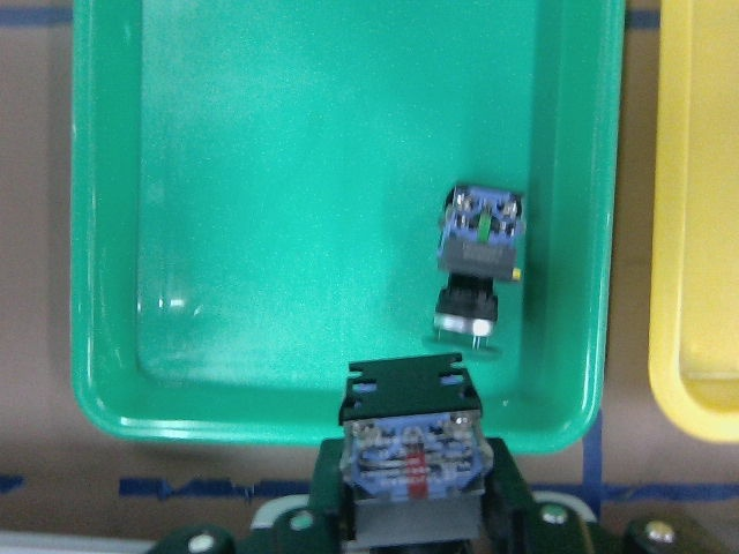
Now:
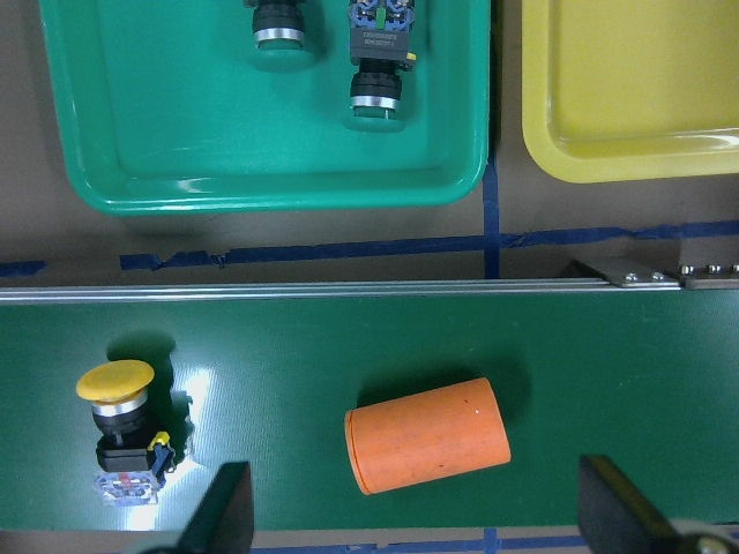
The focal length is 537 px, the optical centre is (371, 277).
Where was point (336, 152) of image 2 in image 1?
hidden
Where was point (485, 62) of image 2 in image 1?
[604, 291]
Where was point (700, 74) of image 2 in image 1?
out of view
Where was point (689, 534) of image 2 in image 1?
on the gripper
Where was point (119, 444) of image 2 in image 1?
out of view
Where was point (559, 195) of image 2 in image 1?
[677, 442]
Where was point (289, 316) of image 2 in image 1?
out of view
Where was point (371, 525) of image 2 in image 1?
out of view
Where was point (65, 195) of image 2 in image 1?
[62, 398]
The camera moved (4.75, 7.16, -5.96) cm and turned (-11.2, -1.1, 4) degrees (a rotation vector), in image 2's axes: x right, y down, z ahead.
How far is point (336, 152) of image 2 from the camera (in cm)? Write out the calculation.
In image 1: hidden, so can't triangulate
Depth by eye ≈ 33.9 cm
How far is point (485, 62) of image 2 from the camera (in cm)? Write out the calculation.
In image 1: (604, 291)
Lens distortion: small
Corrected for the turn = (604, 291) rotated by (11.2, 1.1, -4) degrees = (617, 168)
Shift in x = 617 - 485 = 132 px
Pixels from centre = 617 - 371 = 246 px
Depth = (focal length · move right - pixels from centre · move ahead) / shift = (537 · 4.75 - 246 · (-5.96)) / 132 = (2550.75 - (-1466.16)) / 132 = 4016.91 / 132 = 30.4 cm
